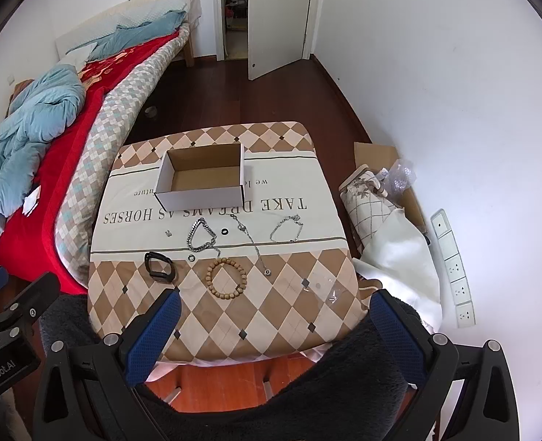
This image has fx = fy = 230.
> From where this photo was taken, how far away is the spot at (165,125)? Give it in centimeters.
128.4
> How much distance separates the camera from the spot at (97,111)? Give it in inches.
24.3
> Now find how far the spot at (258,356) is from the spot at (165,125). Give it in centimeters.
144.6
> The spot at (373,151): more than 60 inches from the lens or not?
no
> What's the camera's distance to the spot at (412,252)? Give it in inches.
27.4
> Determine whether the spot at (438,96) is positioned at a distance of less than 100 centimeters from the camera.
yes
